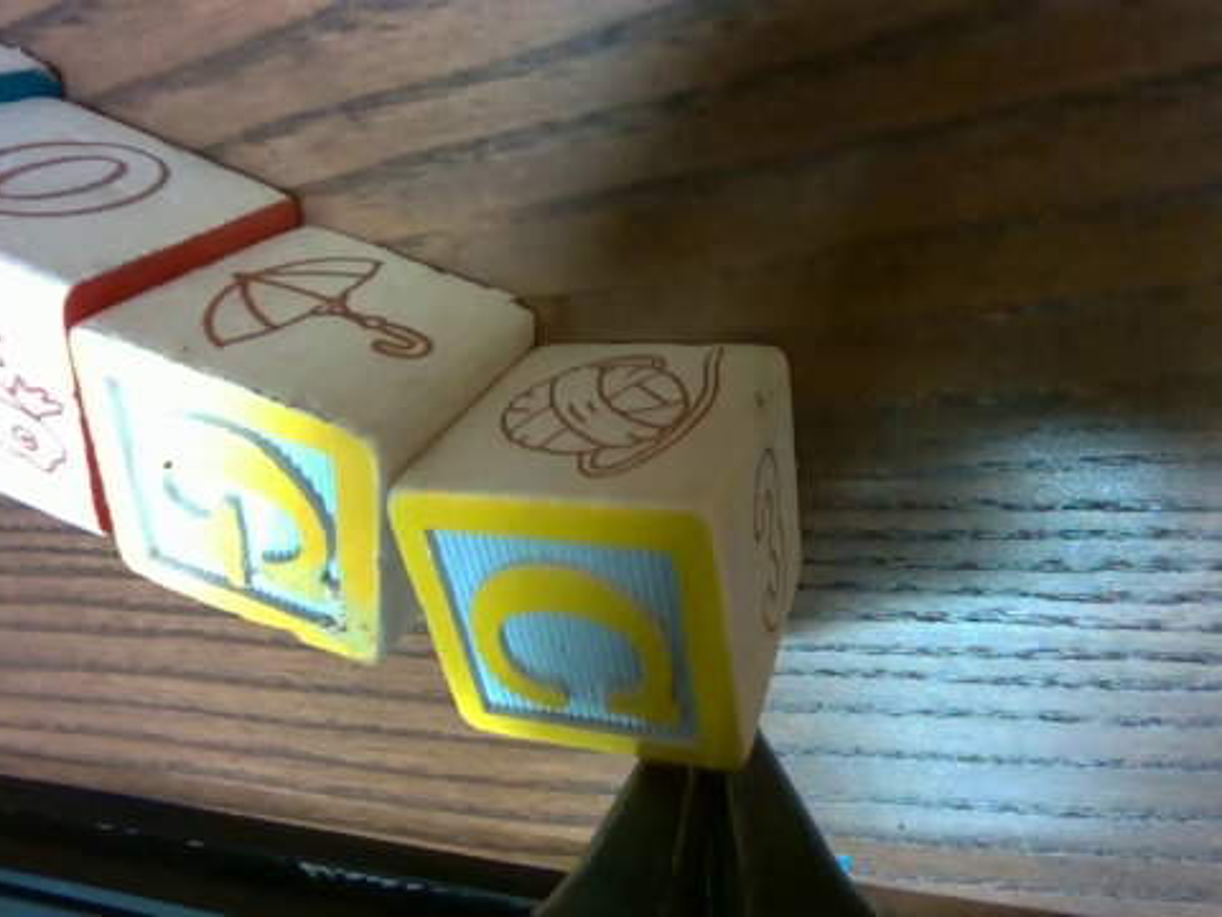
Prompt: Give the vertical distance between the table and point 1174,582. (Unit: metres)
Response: Around 0.000 metres

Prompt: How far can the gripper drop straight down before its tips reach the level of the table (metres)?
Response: Around 0.018 metres

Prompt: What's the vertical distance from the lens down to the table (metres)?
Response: Around 0.078 metres

